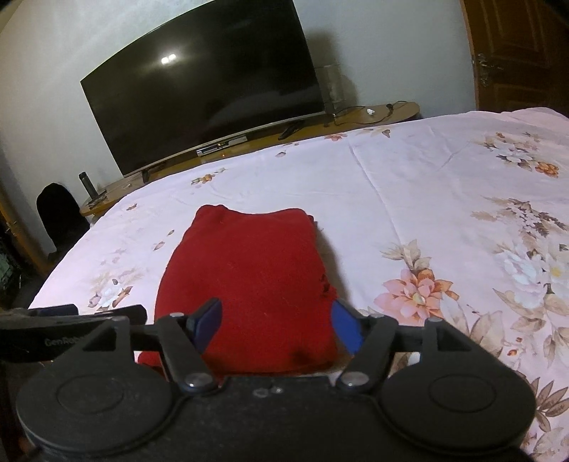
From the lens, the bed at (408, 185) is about 0.417 meters away.
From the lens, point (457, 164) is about 0.431 meters away.
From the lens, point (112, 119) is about 1.151 meters away.
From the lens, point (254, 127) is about 1.167 meters away.
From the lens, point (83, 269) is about 0.508 meters away.
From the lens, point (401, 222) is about 0.348 meters away.
